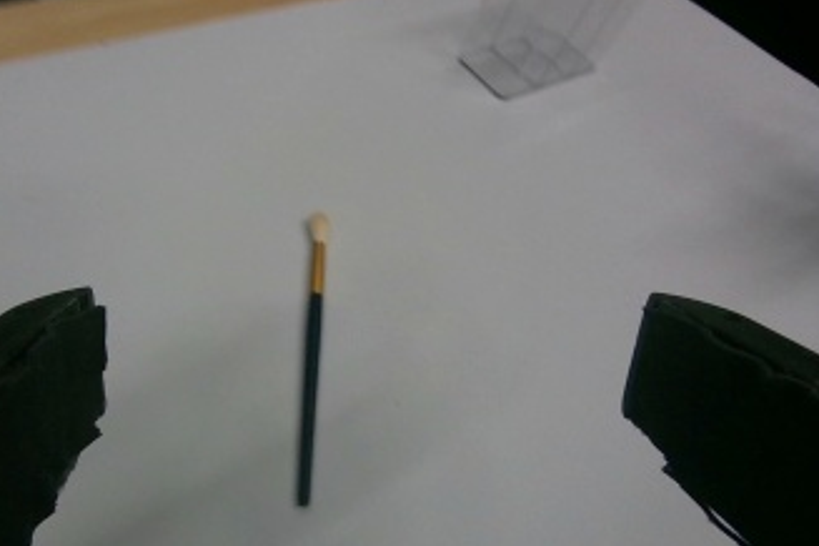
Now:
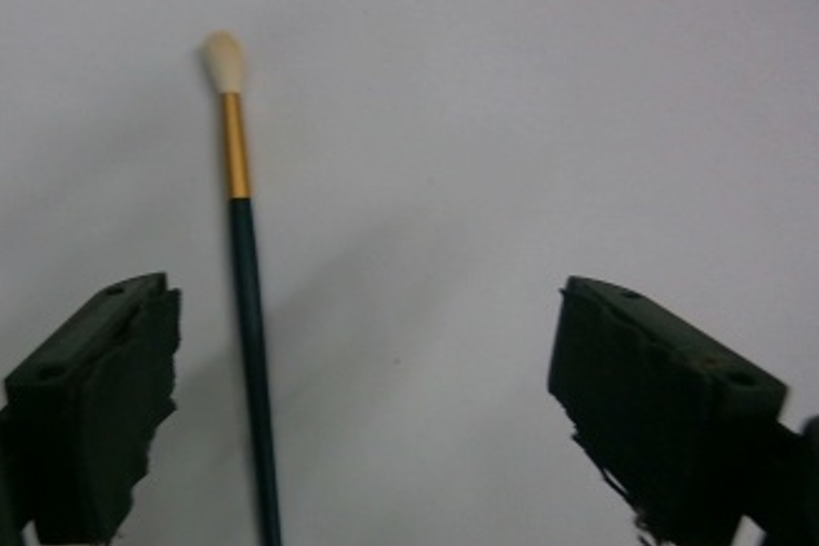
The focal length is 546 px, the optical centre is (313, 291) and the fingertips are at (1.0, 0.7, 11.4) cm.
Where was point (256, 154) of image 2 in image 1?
[329, 275]
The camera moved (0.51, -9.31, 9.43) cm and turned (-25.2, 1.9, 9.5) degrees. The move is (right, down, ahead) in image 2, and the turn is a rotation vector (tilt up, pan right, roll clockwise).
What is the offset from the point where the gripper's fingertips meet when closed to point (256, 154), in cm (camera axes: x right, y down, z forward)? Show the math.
In image 1: (329, 275)
Lens distortion: small
With the camera's turn undone = (329, 275) rotated by (25.2, -1.9, -9.5) degrees = (286, 14)
Parallax in y = 14 - 154 = -140 px
Pixels from centre = 14 - 291 = -277 px
Depth = (focal length · move down - pixels from centre · move ahead) / parallax = (546 · (-9.31) - (-277) · 9.43) / (-140) = (-5083.26 - (-2612.11)) / (-140) = -2471.15 / (-140) = 17.7 cm
Right of the camera = (x - centre x) · depth / focal length = (256 - 313) · 17.7 / 546 = -1.8 cm
Down from the camera = (y - centre y) · depth / focal length = (154 - 291) · 17.7 / 546 = -4.4 cm
Offset = (right, down, depth) - fingertips = (-1.8, -4.4, 17.7) - (1.0, 0.7, 11.4) = (-2.8, -5.1, 6.3) cm
Would the fingertips close on that exact spot? no
